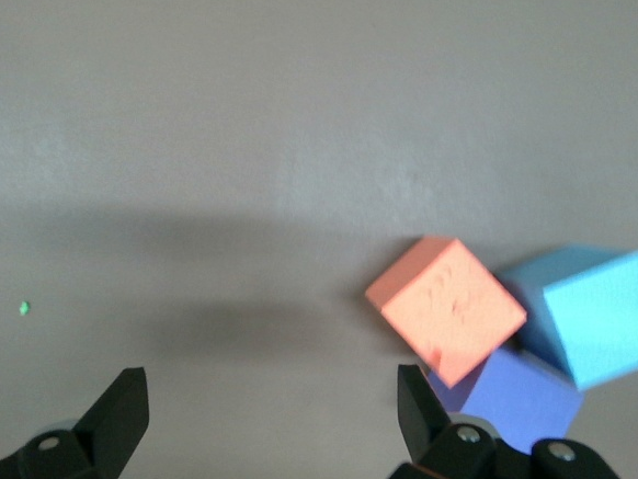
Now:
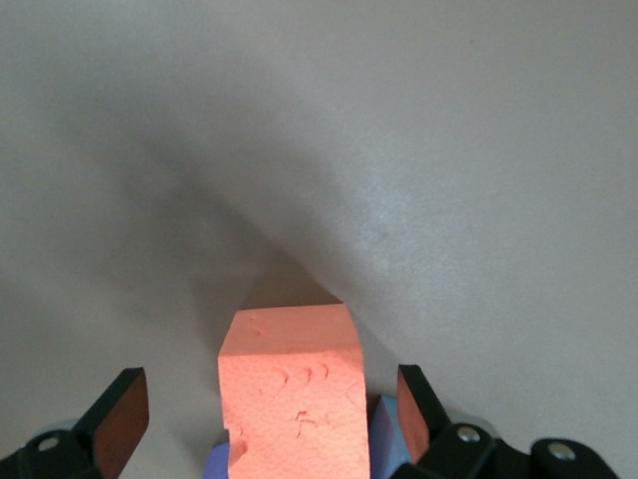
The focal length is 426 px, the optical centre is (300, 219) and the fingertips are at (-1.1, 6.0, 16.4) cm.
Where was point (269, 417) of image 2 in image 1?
[437, 325]
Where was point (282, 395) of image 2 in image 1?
[434, 305]
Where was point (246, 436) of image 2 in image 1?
[434, 347]
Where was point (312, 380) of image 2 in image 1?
[444, 282]
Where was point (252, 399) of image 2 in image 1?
[419, 321]
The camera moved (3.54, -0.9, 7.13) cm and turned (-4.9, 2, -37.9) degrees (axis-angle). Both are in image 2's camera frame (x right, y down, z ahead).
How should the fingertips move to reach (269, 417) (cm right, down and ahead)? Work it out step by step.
In image 1: (437, 325)
Lens distortion: small
Without the rotation = (437, 325) rotated by (4.9, -2, 37.9) degrees = (339, 344)
Shift in y = 344 − 417 = -73 px
Pixels from centre = 344 − 219 = 125 px
Depth = (focal length × move down − pixels from centre × move ahead) ÷ shift = (426 × (-0.9) − 125 × 7.13) ÷ (-73) = (-383.4 − 891.25) ÷ (-73) = -1274.65 ÷ (-73) = 17.5 cm
Right of the camera = (x − centre x) × depth ÷ focal length = (269 − 300) × 17.5 ÷ 426 = -1.3 cm
Down from the camera = (y − centre y) × depth ÷ focal length = (417 − 219) × 17.5 ÷ 426 = 8.1 cm
From the fingertips = (right, down, depth) − fingertips = (-1.3, 8.1, 17.5) − (-1.1, 6.0, 16.4) = (-0.2, 2.1, 1.1) cm
Is that point where the fingertips would close? no
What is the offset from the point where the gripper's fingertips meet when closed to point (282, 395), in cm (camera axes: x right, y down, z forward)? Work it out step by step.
In image 1: (434, 305)
Lens distortion: small
Without the rotation = (434, 305) rotated by (4.9, -2, 37.9) degrees = (349, 327)
Shift in y = 327 − 395 = -68 px
Pixels from centre = 327 − 219 = 108 px
Depth = (focal length × move down − pixels from centre × move ahead) ÷ shift = (426 × (-0.9) − 108 × 7.13) ÷ (-68) = (-383.4 − 770.04) ÷ (-68) = -1153.44 ÷ (-68) = 17.0 cm
Right of the camera = (x − centre x) × depth ÷ focal length = (282 − 300) × 17.0 ÷ 426 = -0.7 cm
Down from the camera = (y − centre y) × depth ÷ focal length = (395 − 219) × 17.0 ÷ 426 = 7.0 cm
From the fingertips = (right, down, depth) − fingertips = (-0.7, 7.0, 17.0) − (-1.1, 6.0, 16.4) = (0.4, 1.0, 0.6) cm
Is that point where the fingertips would close? maybe
